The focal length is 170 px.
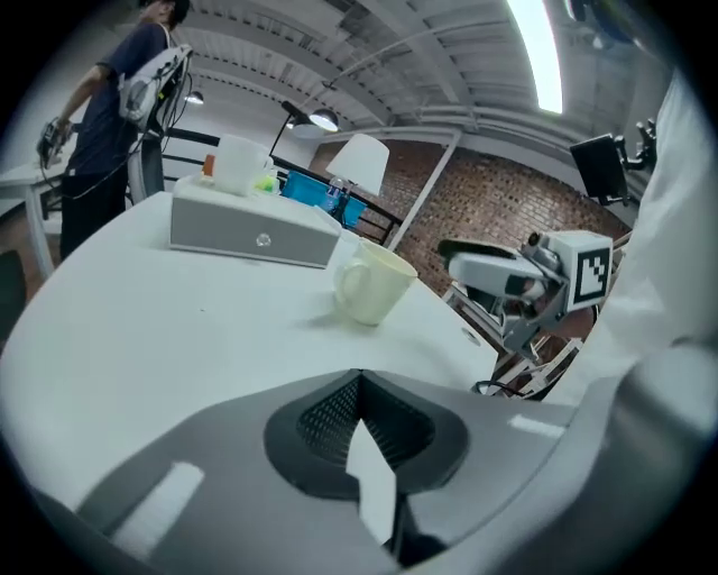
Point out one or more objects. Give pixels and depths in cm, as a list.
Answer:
- cream cup [369, 283]: 19.1 cm
- white cup [240, 164]: 17.2 cm

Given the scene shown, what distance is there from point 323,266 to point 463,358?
1.029ft

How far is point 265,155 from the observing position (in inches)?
7.48

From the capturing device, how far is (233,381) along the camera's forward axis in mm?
94

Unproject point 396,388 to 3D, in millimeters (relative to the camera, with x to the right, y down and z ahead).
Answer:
(20, 55, 84)

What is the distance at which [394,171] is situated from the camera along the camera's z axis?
101.55 inches

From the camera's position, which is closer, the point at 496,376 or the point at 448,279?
the point at 496,376

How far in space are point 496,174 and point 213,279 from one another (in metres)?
2.612

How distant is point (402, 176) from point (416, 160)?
0.364 metres

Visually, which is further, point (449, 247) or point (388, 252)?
point (388, 252)

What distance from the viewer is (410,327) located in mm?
282

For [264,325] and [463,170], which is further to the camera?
[463,170]

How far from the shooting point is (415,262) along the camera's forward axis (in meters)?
2.253

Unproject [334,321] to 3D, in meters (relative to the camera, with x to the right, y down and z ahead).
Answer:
(-0.030, 0.042, 0.203)

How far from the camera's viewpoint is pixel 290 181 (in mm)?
721

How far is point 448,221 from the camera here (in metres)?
1.941

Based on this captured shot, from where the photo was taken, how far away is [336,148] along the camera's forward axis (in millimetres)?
3959

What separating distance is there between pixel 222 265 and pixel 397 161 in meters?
3.326
